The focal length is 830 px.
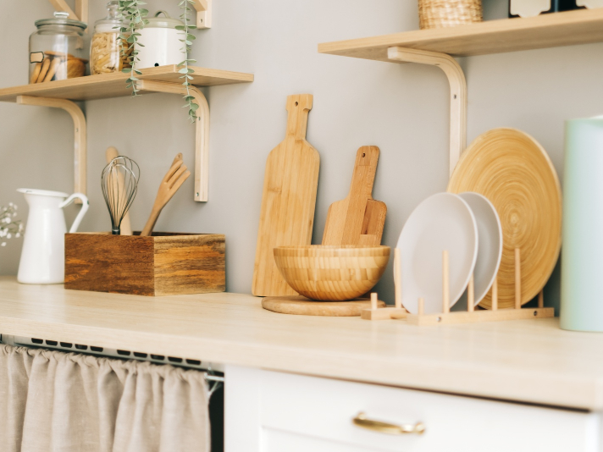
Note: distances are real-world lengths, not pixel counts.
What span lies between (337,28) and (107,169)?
807mm

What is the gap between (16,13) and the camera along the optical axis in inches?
103

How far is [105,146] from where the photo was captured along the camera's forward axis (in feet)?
7.77

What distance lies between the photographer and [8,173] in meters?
2.65

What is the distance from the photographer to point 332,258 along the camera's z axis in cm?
155

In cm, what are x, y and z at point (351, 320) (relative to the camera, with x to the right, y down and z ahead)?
(9, 17, 147)

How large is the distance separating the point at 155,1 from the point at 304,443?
143 centimetres

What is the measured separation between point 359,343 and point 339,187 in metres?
0.71

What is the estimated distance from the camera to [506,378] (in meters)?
0.93

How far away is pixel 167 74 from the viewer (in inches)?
73.9

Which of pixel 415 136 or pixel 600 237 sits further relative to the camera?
pixel 415 136

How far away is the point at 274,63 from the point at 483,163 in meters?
0.62

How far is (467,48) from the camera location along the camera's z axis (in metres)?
1.54

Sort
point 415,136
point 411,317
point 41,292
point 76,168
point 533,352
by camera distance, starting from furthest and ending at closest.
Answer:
point 76,168, point 41,292, point 415,136, point 411,317, point 533,352

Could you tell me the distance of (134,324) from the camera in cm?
141

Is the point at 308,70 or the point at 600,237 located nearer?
the point at 600,237

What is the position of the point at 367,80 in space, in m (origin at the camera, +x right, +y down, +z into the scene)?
(0.14, -0.31, 1.79)

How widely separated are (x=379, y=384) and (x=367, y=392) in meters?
0.02

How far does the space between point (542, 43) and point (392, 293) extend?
58 cm

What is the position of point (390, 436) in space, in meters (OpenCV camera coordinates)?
(0.11, 0.27, 1.07)

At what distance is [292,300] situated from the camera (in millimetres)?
1673

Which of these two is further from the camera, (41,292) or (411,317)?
(41,292)

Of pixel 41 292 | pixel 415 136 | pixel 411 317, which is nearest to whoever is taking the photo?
pixel 411 317
